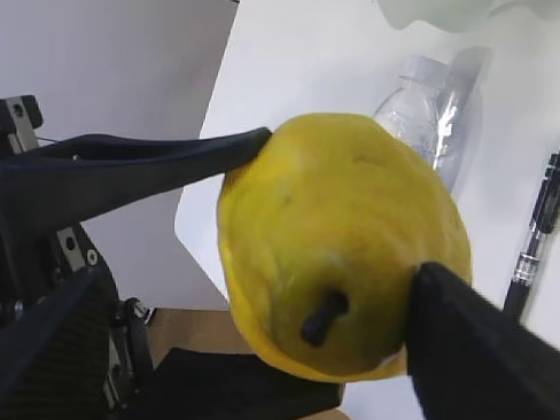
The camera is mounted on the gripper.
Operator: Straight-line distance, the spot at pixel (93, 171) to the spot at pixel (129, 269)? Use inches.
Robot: 50.9 inches
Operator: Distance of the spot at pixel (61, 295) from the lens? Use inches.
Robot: 3.9 inches
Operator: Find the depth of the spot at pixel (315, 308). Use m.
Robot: 0.112 meters
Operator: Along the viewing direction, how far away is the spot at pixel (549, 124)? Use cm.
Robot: 37.7 centimeters
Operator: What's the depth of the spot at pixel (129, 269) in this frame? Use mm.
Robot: 1392 millimeters
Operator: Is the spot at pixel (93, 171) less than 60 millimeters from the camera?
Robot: no
